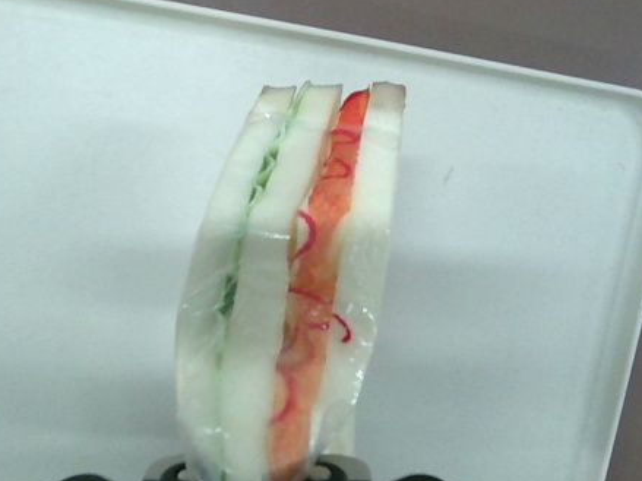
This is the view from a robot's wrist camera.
(1) Find the tray. Give the pixel, then the depth in cm.
Solution: (x=32, y=225), 26.2 centimetres
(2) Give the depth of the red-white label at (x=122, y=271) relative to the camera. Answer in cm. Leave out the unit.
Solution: Not in this picture.
